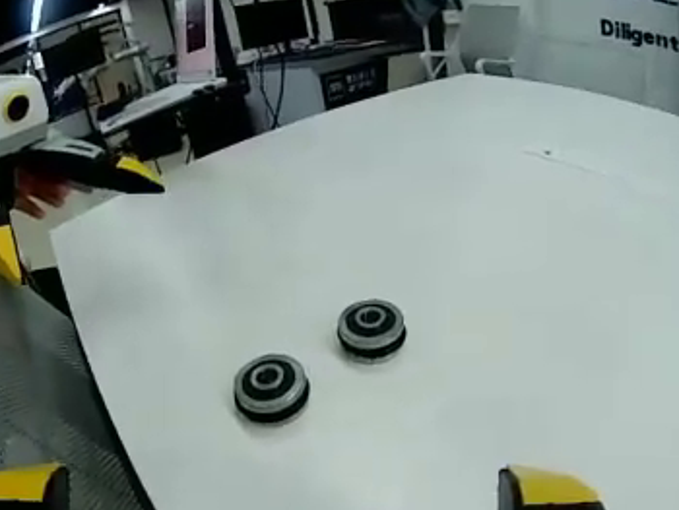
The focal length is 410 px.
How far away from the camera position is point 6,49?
3502mm

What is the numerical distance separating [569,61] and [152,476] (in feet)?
4.678

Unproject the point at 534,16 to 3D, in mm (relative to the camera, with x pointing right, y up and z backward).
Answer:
(1127, 1303, -1803)

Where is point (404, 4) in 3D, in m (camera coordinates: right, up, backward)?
(0.464, 1.549, -2.203)

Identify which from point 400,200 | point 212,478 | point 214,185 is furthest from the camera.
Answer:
point 214,185

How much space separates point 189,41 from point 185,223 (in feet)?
1.938

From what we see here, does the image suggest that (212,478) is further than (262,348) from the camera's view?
No

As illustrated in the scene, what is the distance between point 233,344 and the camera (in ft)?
0.908

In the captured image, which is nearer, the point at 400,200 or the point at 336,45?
the point at 400,200

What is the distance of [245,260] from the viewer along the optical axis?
37.0 cm

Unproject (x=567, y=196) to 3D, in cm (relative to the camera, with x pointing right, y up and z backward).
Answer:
(25.5, 6.6, -40.4)

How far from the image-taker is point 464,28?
2.139 meters

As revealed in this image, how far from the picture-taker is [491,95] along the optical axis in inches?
32.99

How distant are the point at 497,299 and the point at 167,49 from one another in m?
5.562

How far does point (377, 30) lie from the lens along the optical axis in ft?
8.018

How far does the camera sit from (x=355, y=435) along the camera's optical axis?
20.5 centimetres

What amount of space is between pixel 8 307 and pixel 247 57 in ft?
8.545

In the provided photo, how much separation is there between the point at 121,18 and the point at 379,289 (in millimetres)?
5614

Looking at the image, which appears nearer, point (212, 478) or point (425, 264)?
point (212, 478)

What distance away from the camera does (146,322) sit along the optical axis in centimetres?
30.7

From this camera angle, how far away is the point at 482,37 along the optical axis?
6.782ft

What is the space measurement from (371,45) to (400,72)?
0.789ft

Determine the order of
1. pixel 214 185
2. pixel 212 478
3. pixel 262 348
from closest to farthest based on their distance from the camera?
pixel 212 478 < pixel 262 348 < pixel 214 185
